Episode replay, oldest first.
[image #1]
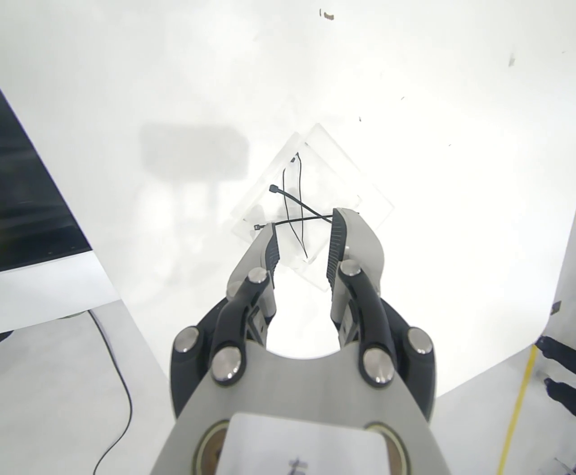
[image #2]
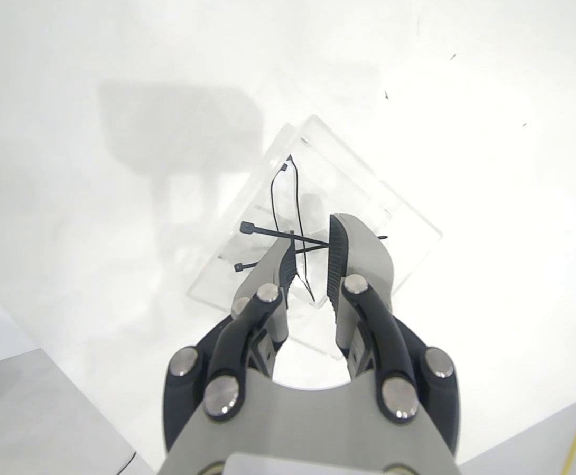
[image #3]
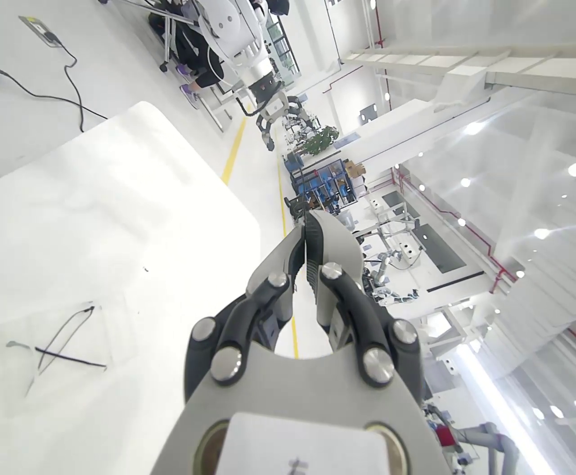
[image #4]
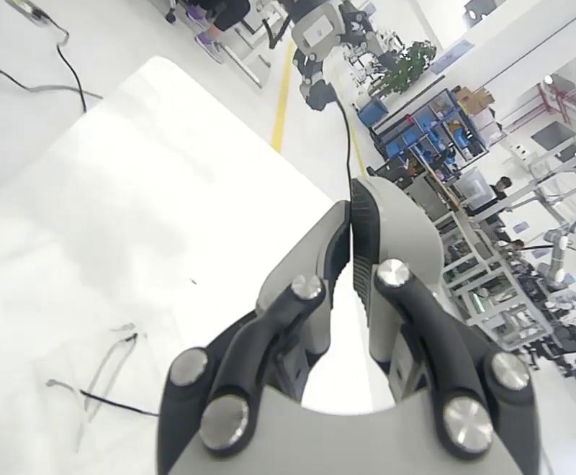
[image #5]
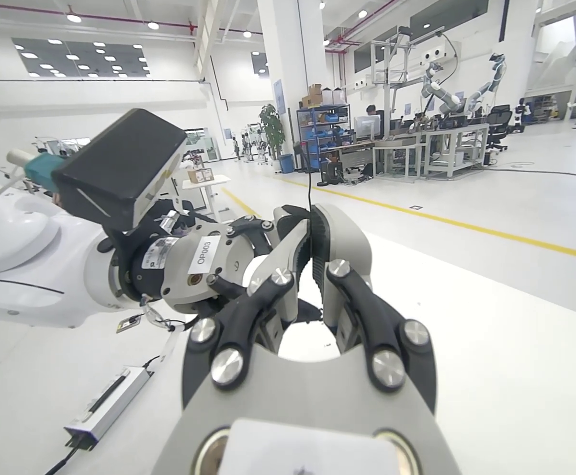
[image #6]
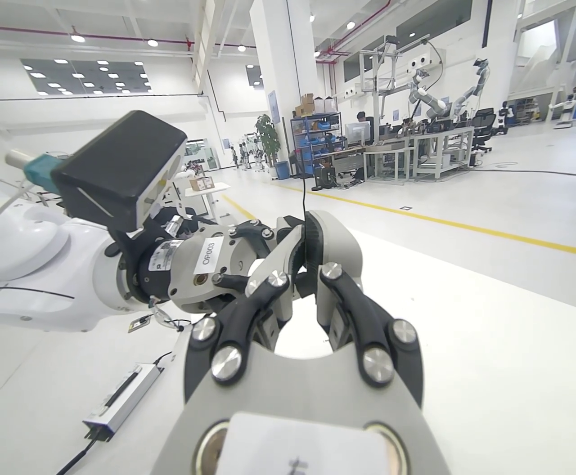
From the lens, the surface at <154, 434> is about 81.4 centimetres away.
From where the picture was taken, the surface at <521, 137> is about 475.3 centimetres away.
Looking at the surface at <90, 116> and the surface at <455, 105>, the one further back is the surface at <90, 116>.
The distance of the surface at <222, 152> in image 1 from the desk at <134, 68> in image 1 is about 7.0 centimetres.
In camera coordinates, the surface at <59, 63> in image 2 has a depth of 11.0 centimetres.
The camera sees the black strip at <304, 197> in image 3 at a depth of 458.6 centimetres.
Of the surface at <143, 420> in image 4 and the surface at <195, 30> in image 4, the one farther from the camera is the surface at <195, 30> in image 4.
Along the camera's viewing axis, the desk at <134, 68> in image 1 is 13.0 centimetres out.
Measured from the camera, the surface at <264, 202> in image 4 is 68.5 centimetres away.
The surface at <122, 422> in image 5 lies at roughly 105.4 centimetres from the camera.
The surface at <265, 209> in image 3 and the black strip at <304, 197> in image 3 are 160.4 centimetres apart.
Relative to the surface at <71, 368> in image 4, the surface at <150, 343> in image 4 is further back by 5.4 centimetres.
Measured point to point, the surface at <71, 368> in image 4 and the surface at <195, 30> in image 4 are 282.2 centimetres apart.
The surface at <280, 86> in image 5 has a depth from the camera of 444.0 centimetres.
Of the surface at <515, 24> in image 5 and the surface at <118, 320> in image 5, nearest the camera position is the surface at <118, 320> in image 5.
